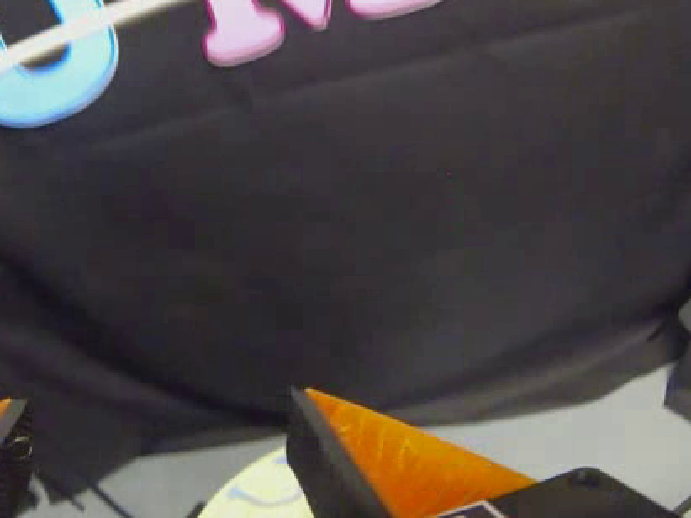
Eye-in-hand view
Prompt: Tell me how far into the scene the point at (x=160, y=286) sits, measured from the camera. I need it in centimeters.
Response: 88.1

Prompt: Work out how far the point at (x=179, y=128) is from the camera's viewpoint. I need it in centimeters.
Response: 70.7

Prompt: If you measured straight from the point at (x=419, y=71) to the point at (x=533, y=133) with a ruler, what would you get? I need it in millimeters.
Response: 223

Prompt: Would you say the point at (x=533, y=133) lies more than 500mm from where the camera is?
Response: yes

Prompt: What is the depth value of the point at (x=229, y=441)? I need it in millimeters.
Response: 1303

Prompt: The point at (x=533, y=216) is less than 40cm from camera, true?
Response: no

